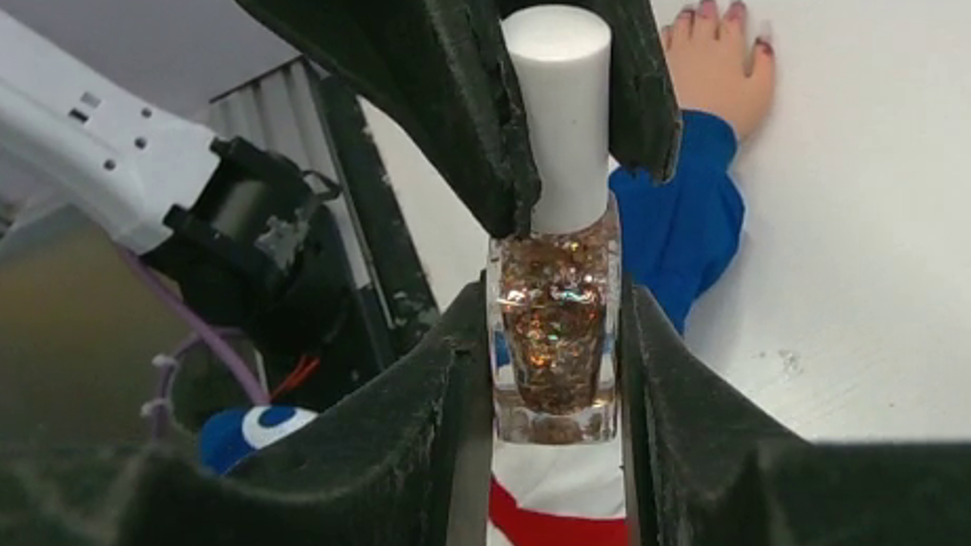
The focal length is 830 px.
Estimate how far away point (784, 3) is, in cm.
63.1
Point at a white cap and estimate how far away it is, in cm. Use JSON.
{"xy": [559, 45], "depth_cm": 10.6}
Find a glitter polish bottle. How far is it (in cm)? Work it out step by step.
Location: (555, 281)
Edges: (553, 7), (553, 443)
Size in the image = 443 - 7 = 436 px
Real size ~ 6.6 cm
Depth = focal length * real size / size in the image = 830 * 6.6 / 436 = 12.6 cm
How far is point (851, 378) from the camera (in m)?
0.44
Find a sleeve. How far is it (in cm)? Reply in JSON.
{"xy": [681, 224], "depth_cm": 44.8}
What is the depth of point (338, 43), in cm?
13.1
